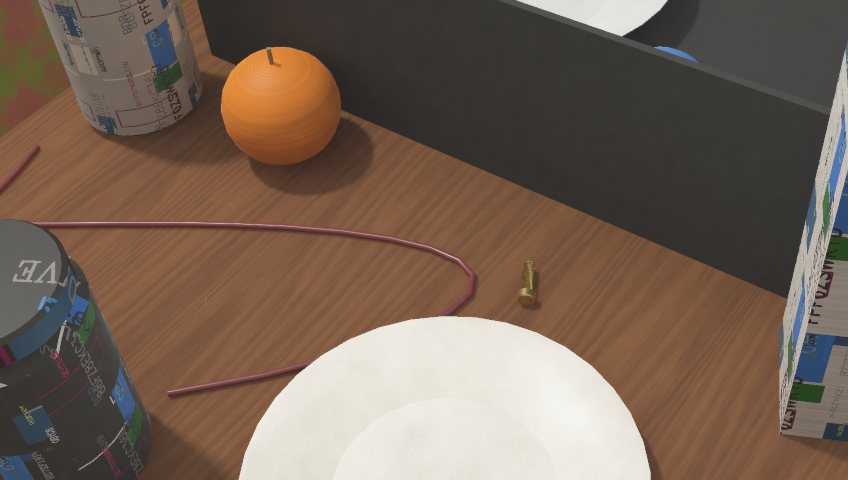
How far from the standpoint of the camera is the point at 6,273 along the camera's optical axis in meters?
0.455

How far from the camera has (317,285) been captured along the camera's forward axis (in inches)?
23.84

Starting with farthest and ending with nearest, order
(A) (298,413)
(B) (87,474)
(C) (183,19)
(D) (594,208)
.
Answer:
(C) (183,19) > (D) (594,208) > (A) (298,413) > (B) (87,474)

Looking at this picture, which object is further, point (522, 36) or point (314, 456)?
point (522, 36)

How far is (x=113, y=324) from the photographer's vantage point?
59.9cm

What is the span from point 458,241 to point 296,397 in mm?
131

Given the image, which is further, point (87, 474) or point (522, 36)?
point (522, 36)

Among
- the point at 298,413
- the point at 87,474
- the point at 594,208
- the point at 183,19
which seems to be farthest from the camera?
the point at 183,19

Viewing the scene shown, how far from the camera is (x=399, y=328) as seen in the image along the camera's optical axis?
56.1cm

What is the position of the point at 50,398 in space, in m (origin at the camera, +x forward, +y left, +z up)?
(0.459, 0.146, -0.062)

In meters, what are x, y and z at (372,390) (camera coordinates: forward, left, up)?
(0.547, 0.024, -0.070)

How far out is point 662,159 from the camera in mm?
563

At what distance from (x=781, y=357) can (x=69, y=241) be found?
1.233 ft

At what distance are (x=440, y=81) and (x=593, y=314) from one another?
5.87 inches

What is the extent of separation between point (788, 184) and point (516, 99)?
0.144 metres

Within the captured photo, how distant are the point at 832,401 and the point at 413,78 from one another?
0.899ft

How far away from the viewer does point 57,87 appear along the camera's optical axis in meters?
1.164

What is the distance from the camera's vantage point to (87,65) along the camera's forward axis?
0.651 metres

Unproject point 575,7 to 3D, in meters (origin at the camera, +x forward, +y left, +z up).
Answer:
(0.733, -0.094, 0.145)

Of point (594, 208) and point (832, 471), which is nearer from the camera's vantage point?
point (832, 471)

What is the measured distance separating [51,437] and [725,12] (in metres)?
0.473

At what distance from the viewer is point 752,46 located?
0.700 meters

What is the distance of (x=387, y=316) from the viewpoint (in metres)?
0.588
